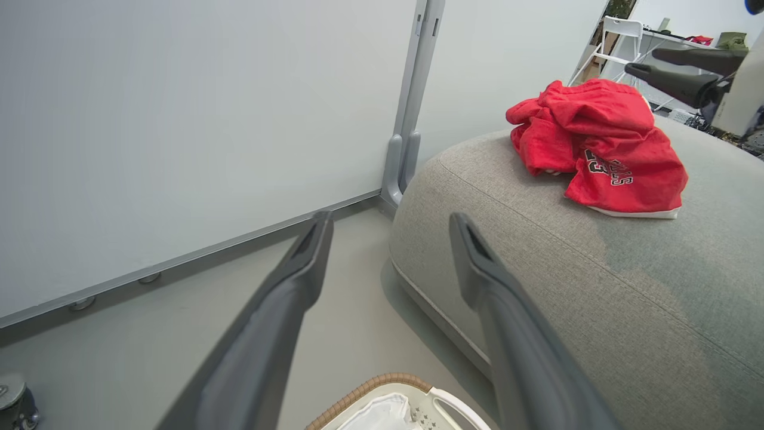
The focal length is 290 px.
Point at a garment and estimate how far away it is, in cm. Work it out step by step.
Pixel: (587, 133)
Endpoints: (555, 82), (635, 216)
Size in pixels = sqrt((635 - 555)^2 + (216 - 82)^2) = 156 px
True size: about 20.4 cm
Depth = focal length * true size / size in pixels = 290 * 20.4 / 156 = 37.9 cm
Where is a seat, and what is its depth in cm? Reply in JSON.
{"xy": [627, 27], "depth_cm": 237.7}
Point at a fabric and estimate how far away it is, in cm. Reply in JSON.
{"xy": [643, 285], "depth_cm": 28.8}
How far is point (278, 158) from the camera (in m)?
0.553
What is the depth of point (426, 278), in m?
0.473
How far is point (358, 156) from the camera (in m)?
0.691
